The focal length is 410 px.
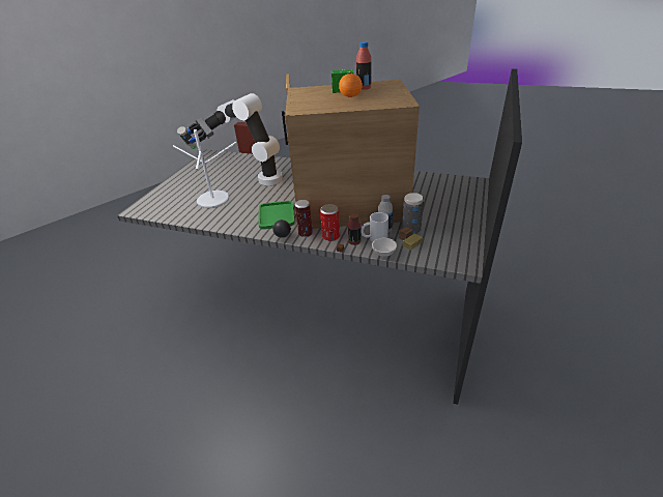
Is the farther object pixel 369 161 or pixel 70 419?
pixel 70 419

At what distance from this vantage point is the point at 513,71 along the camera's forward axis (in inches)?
58.47

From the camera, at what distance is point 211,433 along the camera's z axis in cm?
164.5

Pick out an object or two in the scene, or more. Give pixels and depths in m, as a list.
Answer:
- jar [412, 211]: 1.417 m
- can [304, 217]: 1.445 m
- bottle [364, 65]: 1.406 m
- mug [377, 226]: 1.403 m

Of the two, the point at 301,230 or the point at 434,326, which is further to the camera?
the point at 434,326

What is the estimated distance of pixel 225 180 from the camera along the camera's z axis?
1.90 m

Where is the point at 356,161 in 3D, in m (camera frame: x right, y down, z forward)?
(0.087, -0.299, 1.386)

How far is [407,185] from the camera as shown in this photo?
1.46 metres

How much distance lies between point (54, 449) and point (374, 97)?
6.021 feet

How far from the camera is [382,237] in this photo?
143.3cm

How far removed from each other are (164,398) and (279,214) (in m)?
0.96

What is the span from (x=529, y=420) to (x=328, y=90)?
4.920 ft

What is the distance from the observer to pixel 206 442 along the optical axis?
1.61 m

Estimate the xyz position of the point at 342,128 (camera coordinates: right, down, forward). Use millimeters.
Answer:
(35, -387, 1315)

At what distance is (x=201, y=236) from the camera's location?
276.8cm

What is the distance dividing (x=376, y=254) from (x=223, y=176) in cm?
92.9

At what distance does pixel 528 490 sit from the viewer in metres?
1.42

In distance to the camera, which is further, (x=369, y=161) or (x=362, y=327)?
(x=362, y=327)
